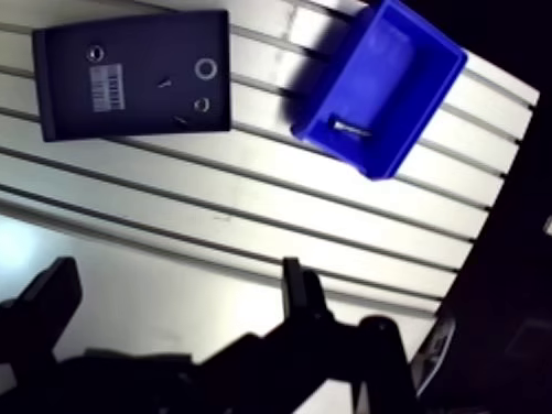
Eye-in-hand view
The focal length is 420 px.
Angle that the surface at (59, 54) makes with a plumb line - 89 deg
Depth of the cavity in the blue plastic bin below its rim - 7.5 cm
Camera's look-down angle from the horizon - 67 deg
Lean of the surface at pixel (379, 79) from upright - 88 deg
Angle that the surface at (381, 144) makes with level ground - 83 deg
